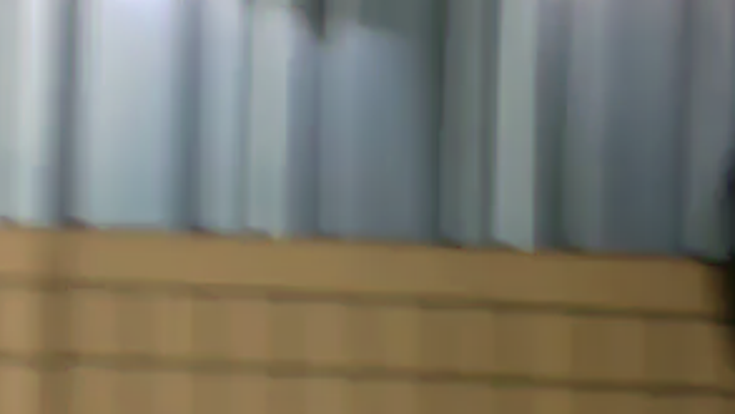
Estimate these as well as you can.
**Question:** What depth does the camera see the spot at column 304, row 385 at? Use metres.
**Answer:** 0.319 metres.

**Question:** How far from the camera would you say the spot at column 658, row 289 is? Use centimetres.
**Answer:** 33.5 centimetres.

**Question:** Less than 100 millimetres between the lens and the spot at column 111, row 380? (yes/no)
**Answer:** No.

